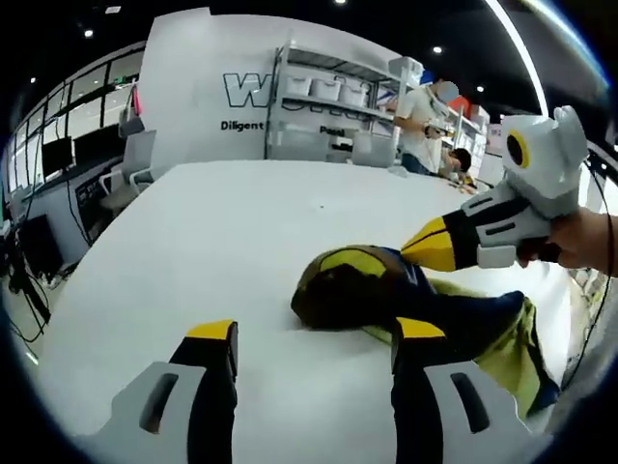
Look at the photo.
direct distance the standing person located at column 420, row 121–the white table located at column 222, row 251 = 1507 mm
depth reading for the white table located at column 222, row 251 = 262 mm
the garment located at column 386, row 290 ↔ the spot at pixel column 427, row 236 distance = 56 mm
